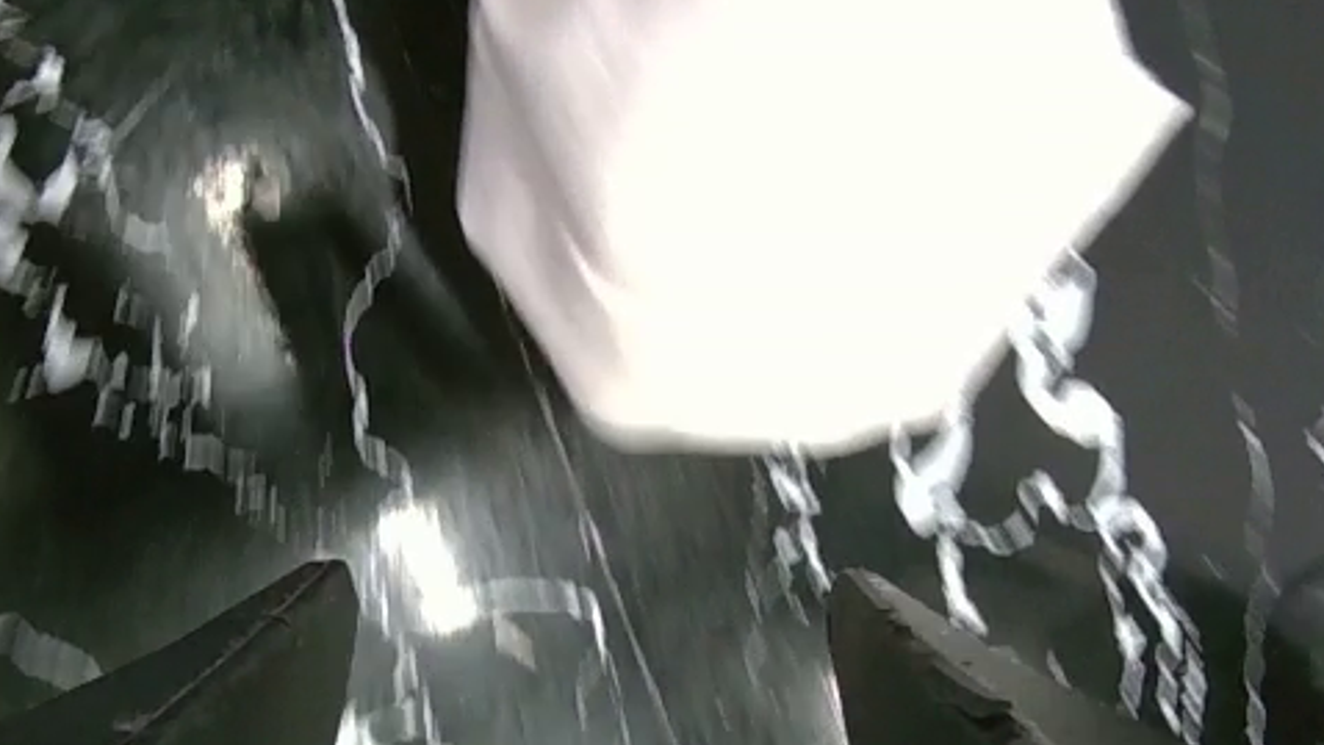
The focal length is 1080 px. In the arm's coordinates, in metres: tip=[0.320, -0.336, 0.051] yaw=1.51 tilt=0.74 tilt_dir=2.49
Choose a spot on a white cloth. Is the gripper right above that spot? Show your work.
White cloth: at (807, 92)
Spot straight below the gripper: (471, 510)
Gap right in the picture ≈ 0.029 m
Gap up in the picture ≈ 0.069 m
Picture right, in the arm's axes = (cos(yaw), sin(yaw)) = (cos(1.51), sin(1.51)) = (0.061, 0.998)
Picture up, in the arm's axes = (-sin(yaw), cos(yaw)) = (-0.998, 0.061)
Move = gap right × picture right + gap up × picture up = 0.029 × (0.061, 0.998) + 0.069 × (-0.998, 0.061) = (-0.067, 0.033) m
New position = tip + move = (0.320, -0.336) + (-0.067, 0.033) = (0.253, -0.303) m
Length of the move = √((-0.067)² + 0.033²) = 0.075 m
Lined up (within 0.02 m)? 0.075 ≥ 0.02, so no
